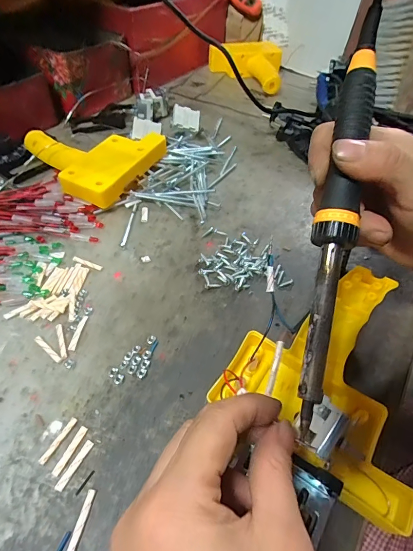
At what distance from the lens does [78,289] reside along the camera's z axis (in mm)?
300

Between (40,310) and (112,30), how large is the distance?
1.552 feet

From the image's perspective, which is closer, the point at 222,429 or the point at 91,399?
the point at 222,429

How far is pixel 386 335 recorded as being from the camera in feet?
0.926

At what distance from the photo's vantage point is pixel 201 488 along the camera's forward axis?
120mm

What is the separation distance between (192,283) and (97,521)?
0.183 meters

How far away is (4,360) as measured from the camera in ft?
0.839

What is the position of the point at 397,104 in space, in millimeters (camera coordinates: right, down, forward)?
(301, -269, 544)

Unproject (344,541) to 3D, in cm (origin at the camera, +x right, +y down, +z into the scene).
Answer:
(7.7, 14.9, 19.3)

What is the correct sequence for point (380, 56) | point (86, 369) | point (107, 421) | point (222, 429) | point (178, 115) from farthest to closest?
point (380, 56)
point (178, 115)
point (86, 369)
point (107, 421)
point (222, 429)

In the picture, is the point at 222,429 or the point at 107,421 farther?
the point at 107,421

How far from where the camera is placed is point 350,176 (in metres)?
0.184

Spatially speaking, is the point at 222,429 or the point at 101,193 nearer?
the point at 222,429

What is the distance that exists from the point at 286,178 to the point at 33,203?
11.50 inches

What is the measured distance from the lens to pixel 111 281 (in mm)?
312

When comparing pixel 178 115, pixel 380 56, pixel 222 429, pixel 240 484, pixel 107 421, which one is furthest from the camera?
pixel 380 56

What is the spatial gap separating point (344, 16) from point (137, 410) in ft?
2.315

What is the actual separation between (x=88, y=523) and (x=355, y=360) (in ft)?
0.673

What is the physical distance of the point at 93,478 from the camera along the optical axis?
0.208 m

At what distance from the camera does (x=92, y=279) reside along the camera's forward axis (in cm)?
31.1

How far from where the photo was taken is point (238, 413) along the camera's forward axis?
0.149m

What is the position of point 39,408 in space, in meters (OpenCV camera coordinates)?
(-0.113, 0.090, 0.234)

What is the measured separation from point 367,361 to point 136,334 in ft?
0.589
